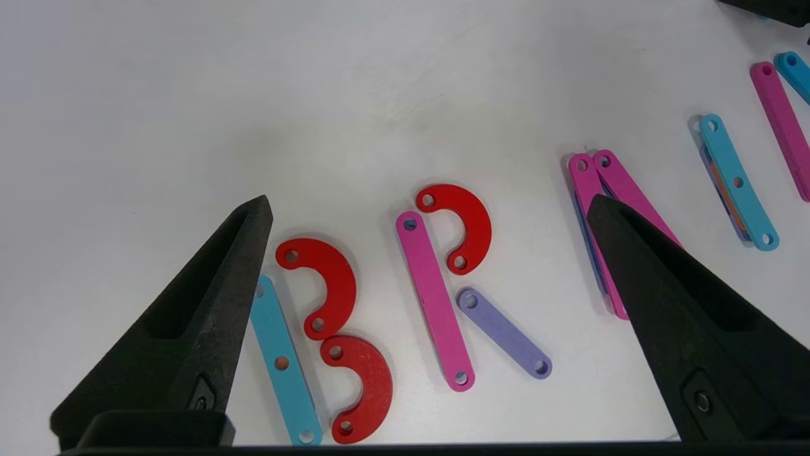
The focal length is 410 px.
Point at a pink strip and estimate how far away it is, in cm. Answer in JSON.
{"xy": [414, 239], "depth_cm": 28.9}
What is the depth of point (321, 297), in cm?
28.6
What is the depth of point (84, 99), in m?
0.282
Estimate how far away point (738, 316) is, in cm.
7.9
